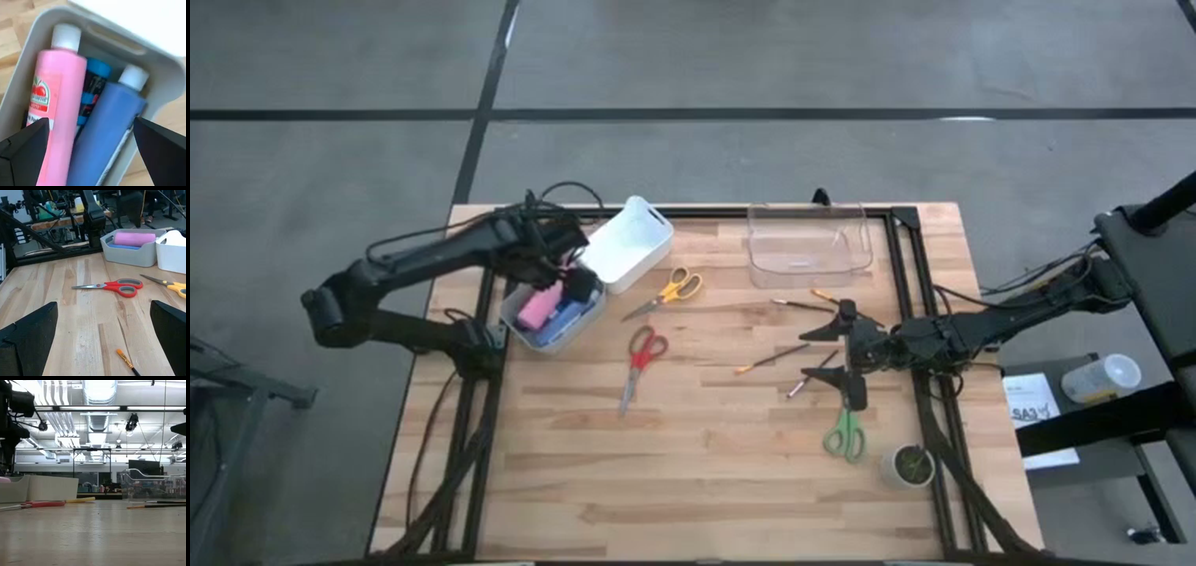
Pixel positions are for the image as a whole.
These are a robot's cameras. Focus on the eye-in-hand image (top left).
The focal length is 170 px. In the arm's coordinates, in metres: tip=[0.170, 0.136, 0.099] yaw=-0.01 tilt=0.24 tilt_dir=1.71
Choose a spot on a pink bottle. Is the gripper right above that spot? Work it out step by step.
Pink bottle: pixel (55, 99)
Spot straight below the gripper: (89, 104)
Offset right in the picture ≈ -0.030 m
Offset up in the picture ≈ 0.011 m
Picture right, in the arm's axes = (cos(yaw), sin(yaw)) = (cos(-0.01), sin(-0.01)) = (1.000, -0.010)
Picture up, in the arm's axes = (-sin(yaw), cos(yaw)) = (0.010, 1.000)
Move = offset right × picture right + offset up × picture up = -0.030 × (1.000, -0.010) + 0.011 × (0.010, 1.000) = (-0.030, 0.011) m
Target = tip + move = (0.170, 0.136) + (-0.030, 0.011) = (0.140, 0.147) m
Length of the move = √((-0.030)² + 0.011²) = 0.032 m
Lined up (within 0.02 m)? 0.032 ≥ 0.02, so no
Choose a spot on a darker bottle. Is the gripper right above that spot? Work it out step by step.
Darker bottle: pixel (92, 85)
Spot straight below the gripper: (89, 104)
Offset right in the picture ≈ 0.004 m
Offset up in the picture ≈ 0.021 m
Picture right, in the arm's axes = (cos(yaw), sin(yaw)) = (cos(-0.01), sin(-0.01)) = (1.000, -0.010)
Picture up, in the arm's axes = (-sin(yaw), cos(yaw)) = (0.010, 1.000)
Move = offset right × picture right + offset up × picture up = 0.004 × (1.000, -0.010) + 0.021 × (0.010, 1.000) = (0.004, 0.021) m
Target = tip + move = (0.170, 0.136) + (0.004, 0.021) = (0.174, 0.157) m
Length of the move = √(0.004² + 0.021²) = 0.021 m
Lined up (within 0.02 m)? 0.021 ≥ 0.02, so no
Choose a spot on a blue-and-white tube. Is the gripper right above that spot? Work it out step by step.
Blue-and-white tube: pixel (109, 129)
Spot straight below the gripper: (89, 104)
Offset right in the picture ≈ 0.021 m
Offset up in the picture ≈ -0.024 m
Picture right, in the arm's axes = (cos(yaw), sin(yaw)) = (cos(-0.01), sin(-0.01)) = (1.000, -0.010)
Picture up, in the arm's axes = (-sin(yaw), cos(yaw)) = (0.010, 1.000)
Move = offset right × picture right + offset up × picture up = 0.021 × (1.000, -0.010) + (-0.024) × (0.010, 1.000) = (0.021, -0.024) m
Target = tip + move = (0.170, 0.136) + (0.021, -0.024) = (0.191, 0.112) m
Length of the move = √(0.021² + (-0.024)²) = 0.032 m
Lined up (within 0.02 m)? 0.032 ≥ 0.02, so no
